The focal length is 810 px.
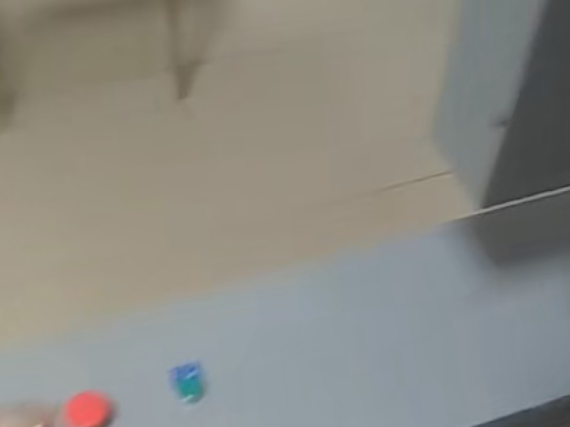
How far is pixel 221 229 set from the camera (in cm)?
220.2

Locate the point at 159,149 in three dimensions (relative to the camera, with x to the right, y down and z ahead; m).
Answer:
(-0.344, -0.174, 2.233)

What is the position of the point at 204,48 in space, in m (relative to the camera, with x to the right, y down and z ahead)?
(-0.215, -0.440, 2.168)

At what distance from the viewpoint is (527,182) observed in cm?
61.7

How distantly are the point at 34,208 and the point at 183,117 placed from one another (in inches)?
18.46

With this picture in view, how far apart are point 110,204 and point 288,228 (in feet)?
1.661

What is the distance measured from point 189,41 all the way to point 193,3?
0.154 metres

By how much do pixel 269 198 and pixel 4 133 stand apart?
73.6cm

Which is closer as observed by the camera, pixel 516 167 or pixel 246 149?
pixel 516 167

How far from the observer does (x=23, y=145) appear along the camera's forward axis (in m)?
2.194

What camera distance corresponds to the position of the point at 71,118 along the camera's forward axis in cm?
219.7

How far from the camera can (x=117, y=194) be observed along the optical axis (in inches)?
88.74

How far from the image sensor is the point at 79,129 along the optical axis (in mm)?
2205

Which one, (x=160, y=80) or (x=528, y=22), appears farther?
(x=160, y=80)

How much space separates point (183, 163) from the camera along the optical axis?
7.318 feet

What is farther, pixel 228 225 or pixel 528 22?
pixel 228 225

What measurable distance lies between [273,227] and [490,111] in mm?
1529

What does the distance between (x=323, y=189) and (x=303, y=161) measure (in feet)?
0.301

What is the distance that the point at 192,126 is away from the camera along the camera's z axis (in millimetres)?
2215

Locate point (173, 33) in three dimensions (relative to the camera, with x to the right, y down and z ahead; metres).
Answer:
(-0.294, -0.474, 2.143)

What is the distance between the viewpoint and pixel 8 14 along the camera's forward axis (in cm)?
276.2
